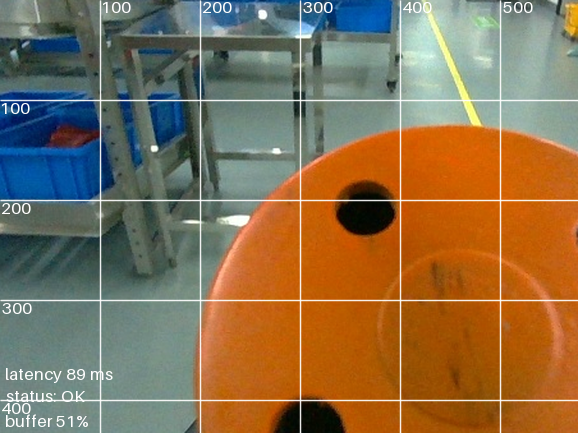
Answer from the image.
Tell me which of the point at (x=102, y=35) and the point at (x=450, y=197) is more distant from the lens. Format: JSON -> {"value": "point at (x=102, y=35)"}
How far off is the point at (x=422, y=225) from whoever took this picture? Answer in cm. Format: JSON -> {"value_cm": 8.0}
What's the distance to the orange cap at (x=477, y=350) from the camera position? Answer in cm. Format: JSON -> {"value_cm": 6.9}
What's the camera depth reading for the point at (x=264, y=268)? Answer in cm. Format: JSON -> {"value_cm": 7.9}
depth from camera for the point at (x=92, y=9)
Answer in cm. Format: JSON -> {"value_cm": 135.8}
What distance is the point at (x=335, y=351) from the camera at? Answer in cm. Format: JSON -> {"value_cm": 7.2}
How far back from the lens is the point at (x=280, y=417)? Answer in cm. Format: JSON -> {"value_cm": 7.0}
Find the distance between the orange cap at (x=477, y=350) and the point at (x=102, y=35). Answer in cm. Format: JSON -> {"value_cm": 151.6}
